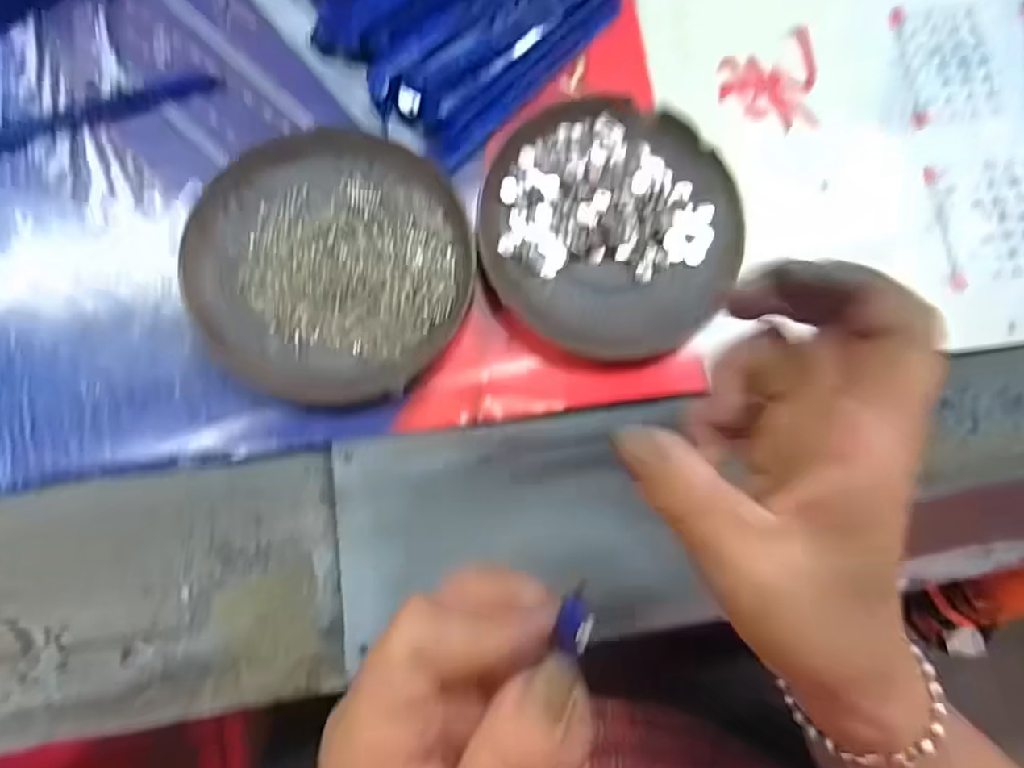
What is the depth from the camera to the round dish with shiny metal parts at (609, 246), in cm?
28.1
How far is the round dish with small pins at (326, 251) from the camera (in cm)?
27.2
